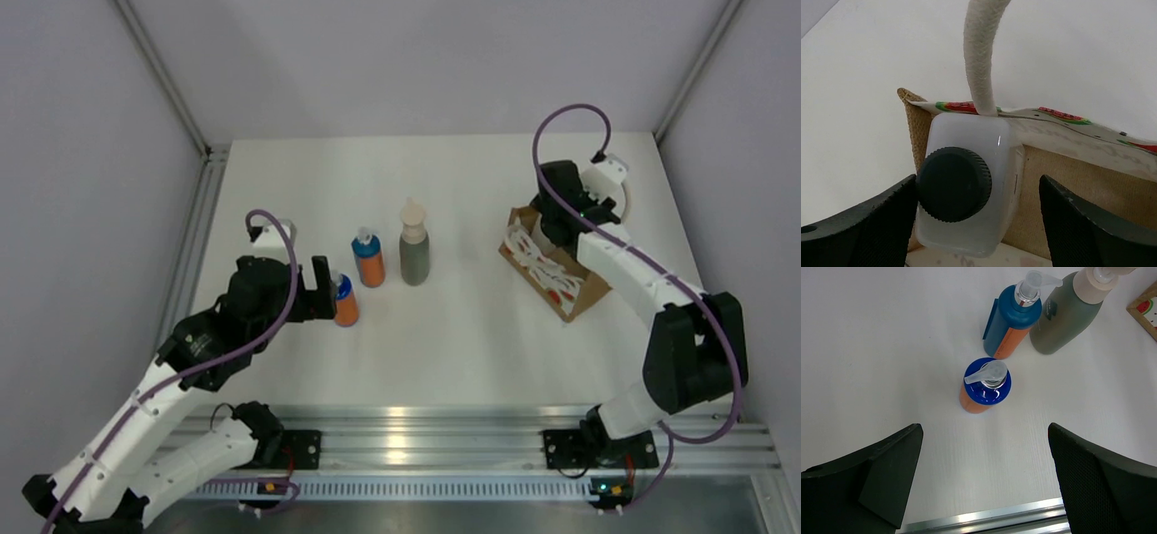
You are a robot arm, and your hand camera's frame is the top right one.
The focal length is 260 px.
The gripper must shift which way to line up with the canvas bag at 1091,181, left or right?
right
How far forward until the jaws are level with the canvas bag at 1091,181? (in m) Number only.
0.065
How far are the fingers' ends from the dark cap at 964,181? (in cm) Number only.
2.7
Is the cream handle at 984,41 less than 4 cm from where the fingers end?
no
